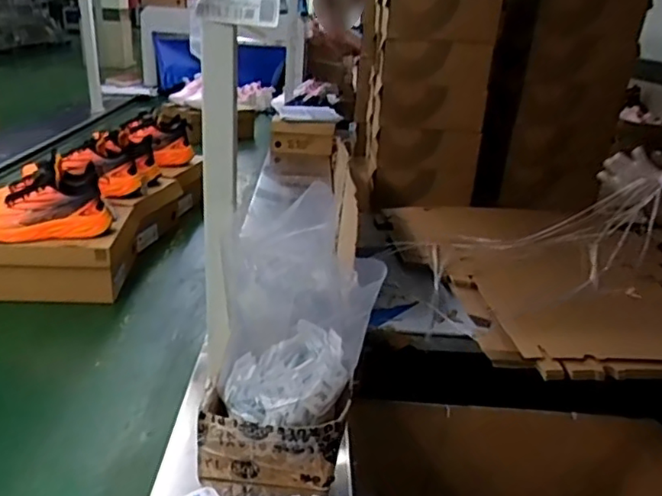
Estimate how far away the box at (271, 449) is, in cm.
77.5
